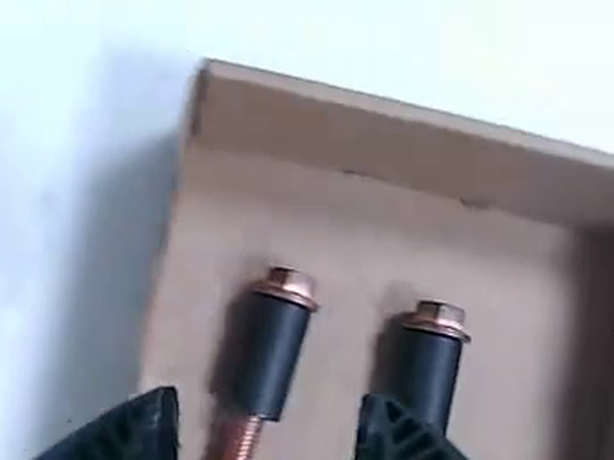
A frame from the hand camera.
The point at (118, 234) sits 23.0 centimeters from the camera.
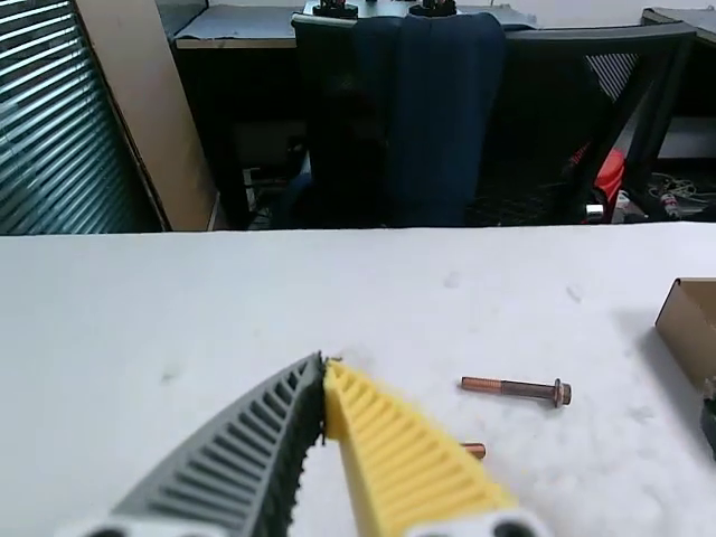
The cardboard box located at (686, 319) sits 37.0 centimeters from the camera.
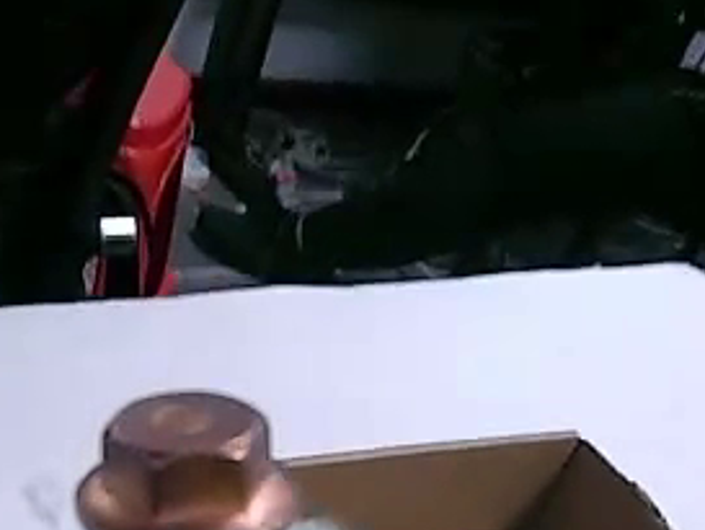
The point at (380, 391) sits 52.9 centimeters from the camera.
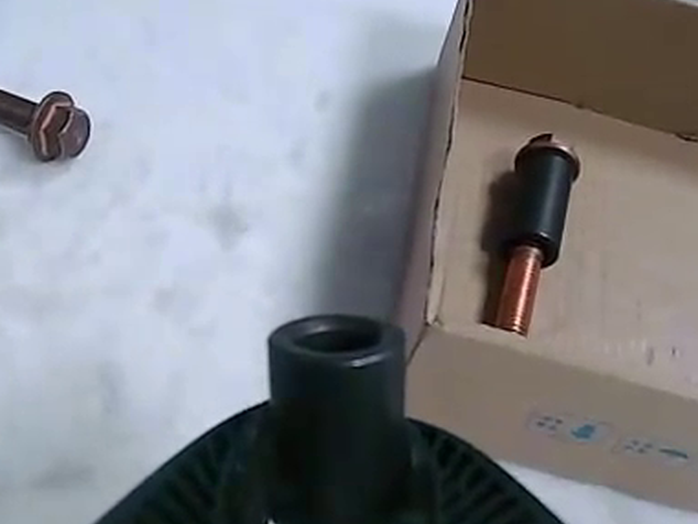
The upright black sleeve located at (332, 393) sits 11.3 centimeters from the camera.
